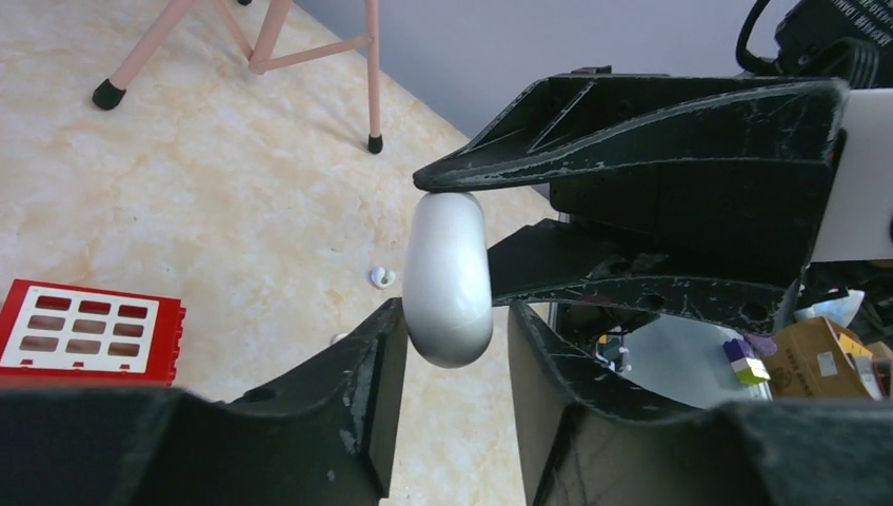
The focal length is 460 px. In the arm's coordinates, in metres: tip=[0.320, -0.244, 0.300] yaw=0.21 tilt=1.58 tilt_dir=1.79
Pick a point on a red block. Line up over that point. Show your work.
Red block: pixel (84, 336)
Going straight down, the gripper lands at: (453, 312)
Error right in the image ≈ -0.139 m
Error up in the image ≈ 0.069 m, after correcting for the viewing angle (in raw pixels, the point is below the landing spot)
Image right, in the arm's axes = (cos(yaw), sin(yaw)) = (cos(0.21), sin(0.21)) = (0.978, 0.208)
Image up, in the arm's axes = (-sin(yaw), cos(yaw)) = (-0.208, 0.978)
Move = error right * image right + error up * image up = -0.139 * (0.978, 0.208) + 0.069 * (-0.208, 0.978) = (-0.150, 0.039) m
Goal = tip + move = (0.320, -0.244) + (-0.150, 0.039) = (0.170, -0.205) m
Distance to move = sqrt((-0.150)^2 + 0.039^2) = 0.155 m
Lined up before moving (within 0.02 m)? 0.155 >= 0.02, so no
